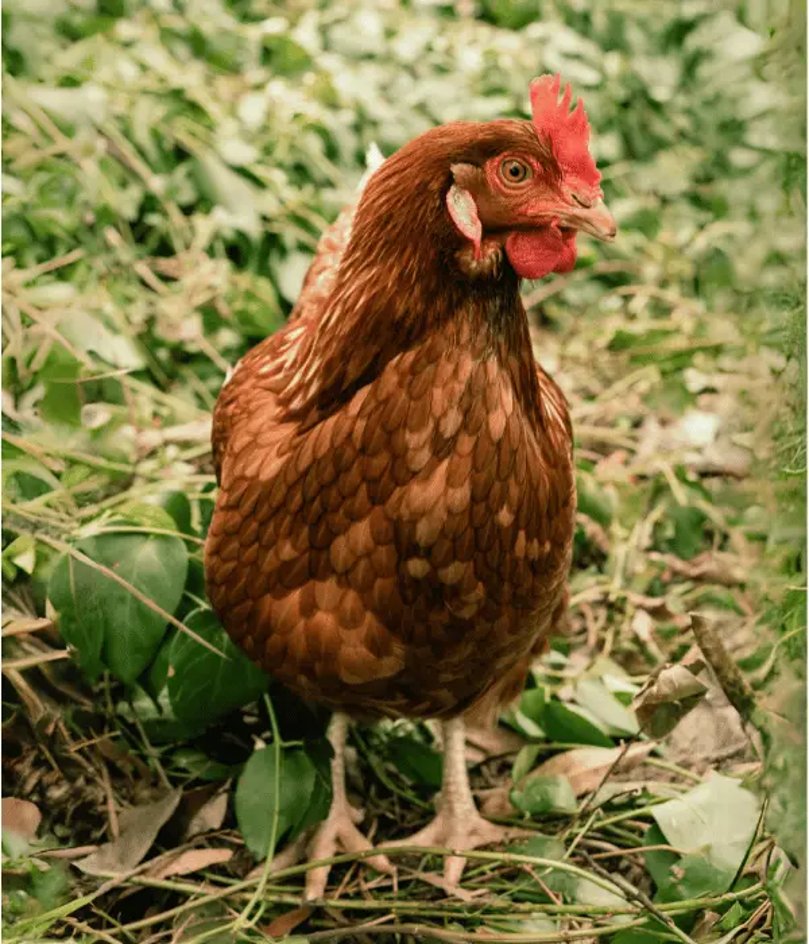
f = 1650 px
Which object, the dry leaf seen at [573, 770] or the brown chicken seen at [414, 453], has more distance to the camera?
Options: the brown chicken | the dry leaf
the dry leaf
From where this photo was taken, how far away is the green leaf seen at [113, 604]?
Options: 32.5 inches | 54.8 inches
32.5 inches
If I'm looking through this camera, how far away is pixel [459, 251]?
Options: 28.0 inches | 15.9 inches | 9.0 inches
28.0 inches
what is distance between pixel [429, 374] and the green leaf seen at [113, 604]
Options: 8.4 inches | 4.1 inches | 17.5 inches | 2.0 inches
8.4 inches
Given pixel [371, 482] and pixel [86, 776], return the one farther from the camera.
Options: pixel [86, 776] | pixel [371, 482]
pixel [86, 776]
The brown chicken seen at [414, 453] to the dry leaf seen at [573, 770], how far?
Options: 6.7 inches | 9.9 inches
9.9 inches
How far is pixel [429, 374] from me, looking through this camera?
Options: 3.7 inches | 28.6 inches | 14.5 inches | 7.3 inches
28.6 inches
